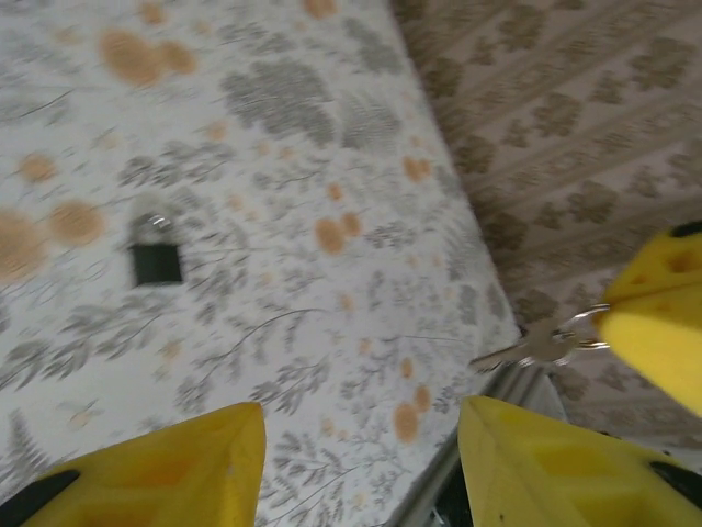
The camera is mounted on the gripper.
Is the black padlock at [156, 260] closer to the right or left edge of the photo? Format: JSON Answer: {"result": "left"}
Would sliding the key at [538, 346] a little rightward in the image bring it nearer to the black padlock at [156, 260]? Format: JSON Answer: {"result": "no"}
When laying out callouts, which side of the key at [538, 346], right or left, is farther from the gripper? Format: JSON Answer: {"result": "right"}
